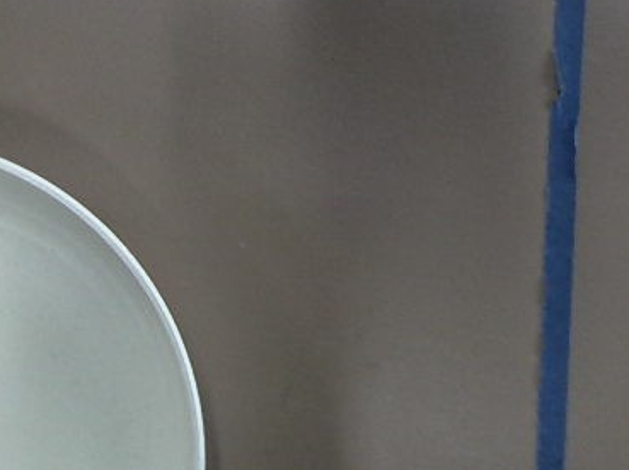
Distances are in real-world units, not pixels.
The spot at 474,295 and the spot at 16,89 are 177 mm apart.
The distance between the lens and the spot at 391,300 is 278 mm.
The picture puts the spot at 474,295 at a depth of 275 mm.
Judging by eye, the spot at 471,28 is 261 mm from the camera.
